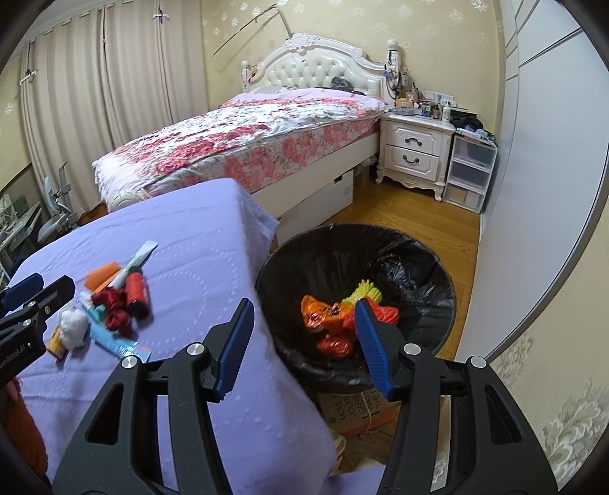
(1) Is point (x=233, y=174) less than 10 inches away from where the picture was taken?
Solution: no
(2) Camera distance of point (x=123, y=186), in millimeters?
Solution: Its depth is about 494 millimeters.
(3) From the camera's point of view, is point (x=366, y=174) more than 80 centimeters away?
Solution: yes
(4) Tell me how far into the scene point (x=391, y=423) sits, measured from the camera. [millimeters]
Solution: Maybe 537 millimeters.
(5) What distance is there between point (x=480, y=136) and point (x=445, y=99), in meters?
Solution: Best guess: 0.530 meters.
